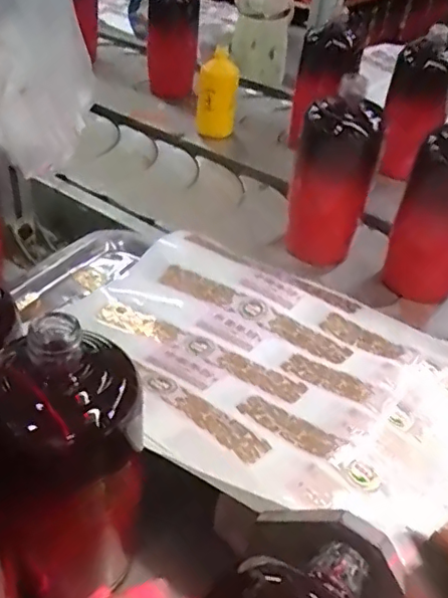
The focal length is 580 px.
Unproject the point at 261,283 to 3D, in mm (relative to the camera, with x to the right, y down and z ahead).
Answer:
(35, -14, 542)

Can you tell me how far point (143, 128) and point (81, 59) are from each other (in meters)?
0.325

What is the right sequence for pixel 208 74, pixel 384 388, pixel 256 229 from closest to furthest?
1. pixel 384 388
2. pixel 256 229
3. pixel 208 74

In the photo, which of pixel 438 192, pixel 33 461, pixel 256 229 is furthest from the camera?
pixel 256 229

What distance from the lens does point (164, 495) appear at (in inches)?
14.49

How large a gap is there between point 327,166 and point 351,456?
0.307 meters

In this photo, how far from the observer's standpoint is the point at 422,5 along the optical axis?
6.842 feet

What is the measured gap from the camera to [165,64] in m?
0.926

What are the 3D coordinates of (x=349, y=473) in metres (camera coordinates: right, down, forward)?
(0.081, 0.114, 0.375)

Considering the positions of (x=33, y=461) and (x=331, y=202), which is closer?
(x=33, y=461)

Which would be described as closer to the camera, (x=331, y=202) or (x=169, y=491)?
(x=169, y=491)

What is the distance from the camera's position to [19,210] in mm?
614

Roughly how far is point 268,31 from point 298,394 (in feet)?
2.752

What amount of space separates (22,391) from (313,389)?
0.784 ft

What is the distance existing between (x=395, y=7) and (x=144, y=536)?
1.950m

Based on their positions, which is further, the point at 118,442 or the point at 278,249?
the point at 278,249

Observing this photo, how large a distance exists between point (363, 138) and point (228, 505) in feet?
1.195

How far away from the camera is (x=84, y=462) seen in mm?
275

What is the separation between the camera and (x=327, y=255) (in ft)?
2.120

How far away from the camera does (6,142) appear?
47.8 cm

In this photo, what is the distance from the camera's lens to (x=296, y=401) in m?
0.431

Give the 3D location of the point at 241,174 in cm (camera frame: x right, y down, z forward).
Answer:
(2.3, -16.2, 75.8)

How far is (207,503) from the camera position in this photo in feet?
1.217
